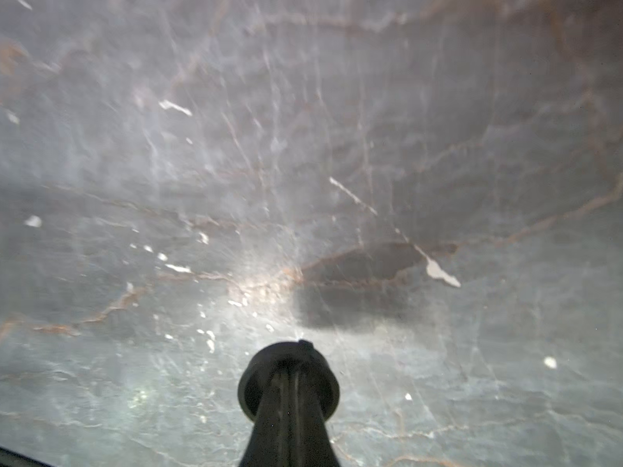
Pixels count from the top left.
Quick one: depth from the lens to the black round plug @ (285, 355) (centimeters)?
8.9 centimeters
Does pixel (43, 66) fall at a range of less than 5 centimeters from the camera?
no
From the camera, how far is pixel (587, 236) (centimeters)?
10.5 centimeters
